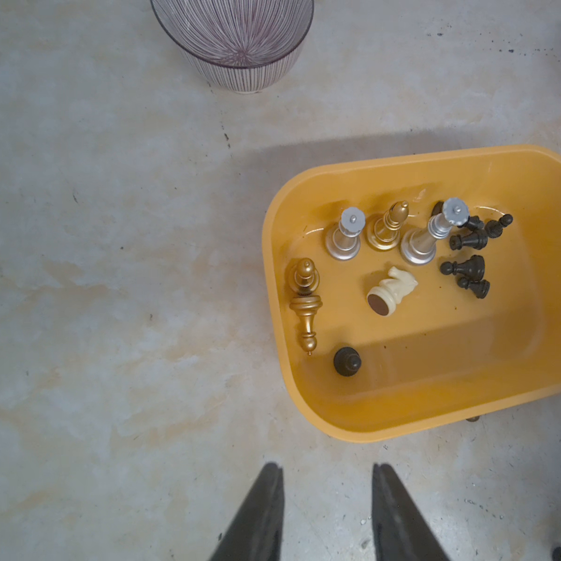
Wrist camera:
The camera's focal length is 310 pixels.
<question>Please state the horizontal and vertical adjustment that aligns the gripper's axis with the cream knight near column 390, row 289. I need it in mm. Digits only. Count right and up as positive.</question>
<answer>[58, -20]</answer>
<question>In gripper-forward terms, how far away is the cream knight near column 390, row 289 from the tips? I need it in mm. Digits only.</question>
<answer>157</answer>
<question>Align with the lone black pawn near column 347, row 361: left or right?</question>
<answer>right</answer>
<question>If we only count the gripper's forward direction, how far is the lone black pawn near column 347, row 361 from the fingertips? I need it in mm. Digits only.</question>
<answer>126</answer>
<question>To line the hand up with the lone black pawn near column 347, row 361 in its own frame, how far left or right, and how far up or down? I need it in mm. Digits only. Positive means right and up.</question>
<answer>[23, -61]</answer>
